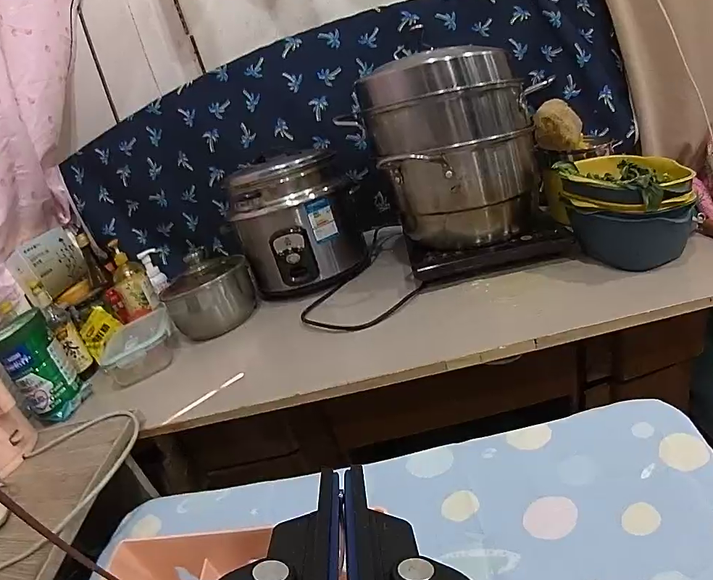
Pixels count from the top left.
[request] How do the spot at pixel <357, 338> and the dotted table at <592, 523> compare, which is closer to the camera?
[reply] the dotted table at <592, 523>
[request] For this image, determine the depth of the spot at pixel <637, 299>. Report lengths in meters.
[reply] 0.536 metres
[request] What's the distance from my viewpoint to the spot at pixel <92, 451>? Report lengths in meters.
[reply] 0.520 metres
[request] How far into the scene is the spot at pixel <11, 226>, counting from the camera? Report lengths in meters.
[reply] 0.866 metres
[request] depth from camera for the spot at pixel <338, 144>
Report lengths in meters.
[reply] 1.017 metres
